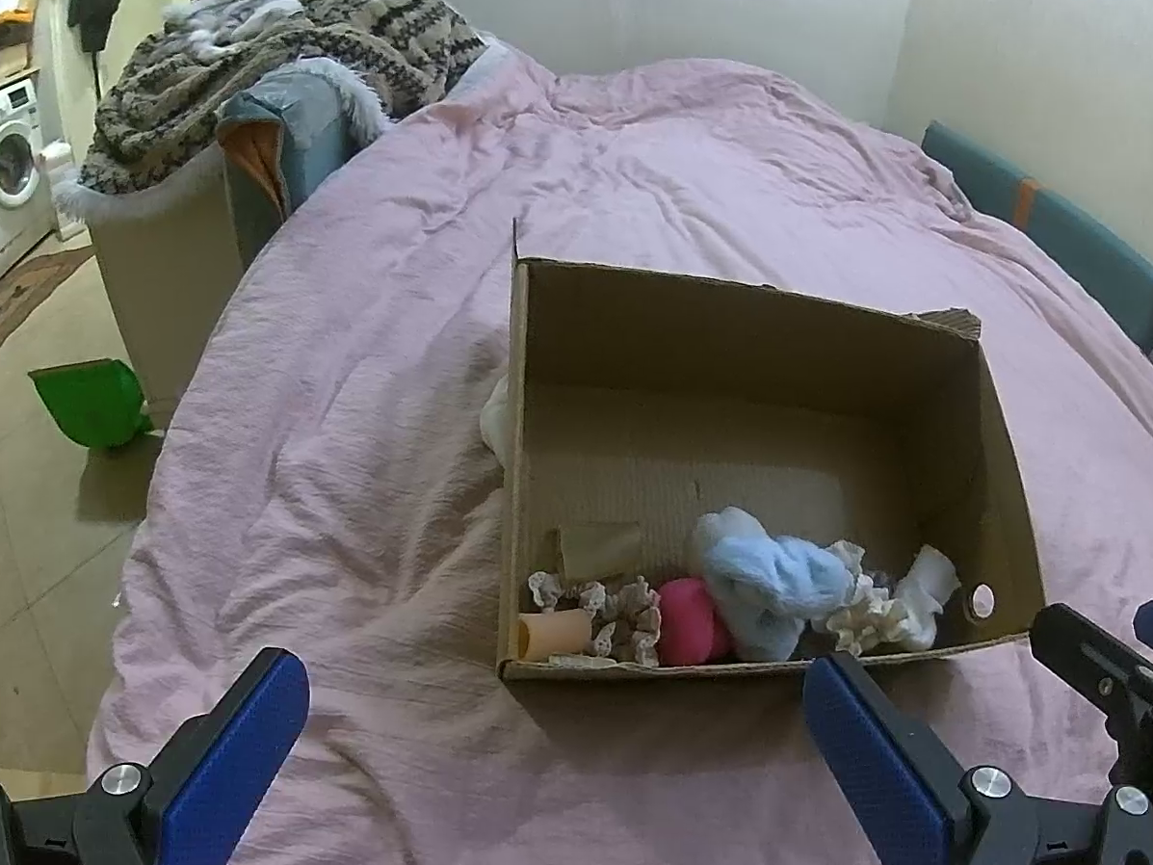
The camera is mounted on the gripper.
Depth estimate for the pink ball at x=691, y=622, please. Answer in millimeters. Roughly is fine. Answer in JSON. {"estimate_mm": 271}
Not the length, the width: how wide is the pink ball at x=691, y=622? Answer in millimeters. Roughly is fine. Answer in JSON. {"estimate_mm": 29}
Kindly provide the distance between the open cardboard box at x=756, y=440 and the pink ball at x=691, y=622. Answer in millimeters. Roughly is fine. Answer in JSON. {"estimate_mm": 144}
From where this photo was taken, how far away is the open cardboard box at x=756, y=440? Answer in millimeters. Roughly is fine. Answer in JSON. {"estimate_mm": 361}
If you stretched a string from the knitted blanket at x=379, y=20 straight to the pink duvet at x=390, y=517, how long would it be? Answer in millimeters. Roughly is fine. Answer in JSON. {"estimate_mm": 788}
